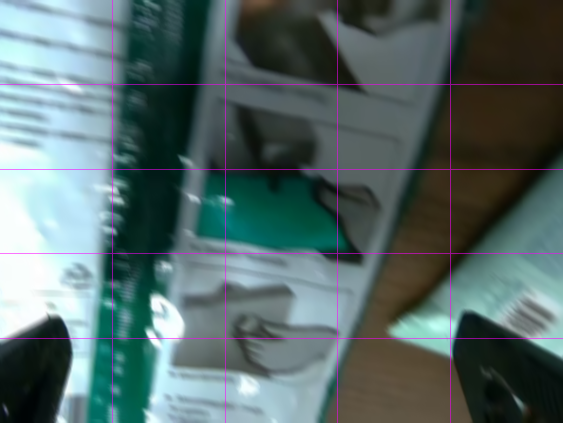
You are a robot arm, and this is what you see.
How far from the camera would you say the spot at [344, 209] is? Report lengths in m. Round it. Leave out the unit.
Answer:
0.12
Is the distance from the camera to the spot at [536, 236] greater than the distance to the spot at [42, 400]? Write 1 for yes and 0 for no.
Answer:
1
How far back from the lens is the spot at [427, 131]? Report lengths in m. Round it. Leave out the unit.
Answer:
0.12
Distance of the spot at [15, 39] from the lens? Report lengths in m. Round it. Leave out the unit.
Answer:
0.09
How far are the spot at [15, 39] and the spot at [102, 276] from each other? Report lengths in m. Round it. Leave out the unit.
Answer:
0.07
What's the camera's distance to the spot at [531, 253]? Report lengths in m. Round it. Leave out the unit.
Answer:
0.12
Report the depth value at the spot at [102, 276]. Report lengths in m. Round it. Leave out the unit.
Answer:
0.12
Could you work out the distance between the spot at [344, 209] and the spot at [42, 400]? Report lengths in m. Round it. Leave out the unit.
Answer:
0.10
